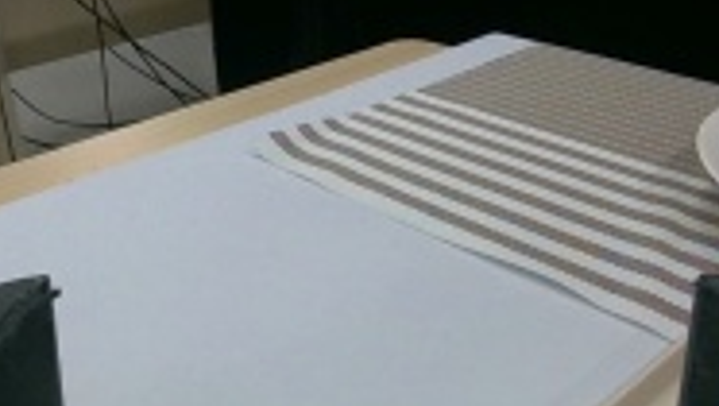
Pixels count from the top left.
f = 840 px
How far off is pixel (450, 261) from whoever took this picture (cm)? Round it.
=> 40 centimeters
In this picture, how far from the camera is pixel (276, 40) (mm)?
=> 1561 millimeters
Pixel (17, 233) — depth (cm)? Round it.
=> 42 centimeters
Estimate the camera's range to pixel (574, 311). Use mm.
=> 365 millimeters
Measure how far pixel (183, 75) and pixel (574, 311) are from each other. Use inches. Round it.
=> 74 inches
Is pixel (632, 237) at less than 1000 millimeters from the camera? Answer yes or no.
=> Yes
